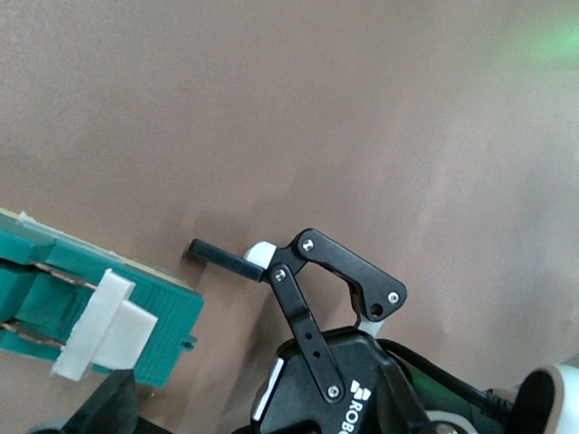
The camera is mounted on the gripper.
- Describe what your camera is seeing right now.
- A black Robotiq gripper reaches in from the bottom over a plain brownish surface, with a teal object that has a white piece on it at the left.
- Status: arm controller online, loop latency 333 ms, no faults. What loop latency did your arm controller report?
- The reported loop latency is 333 ms.
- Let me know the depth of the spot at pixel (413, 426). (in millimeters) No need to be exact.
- ~112 mm
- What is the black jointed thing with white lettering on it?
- A Robotiq gripper
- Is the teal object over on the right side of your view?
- No, it's on the left.
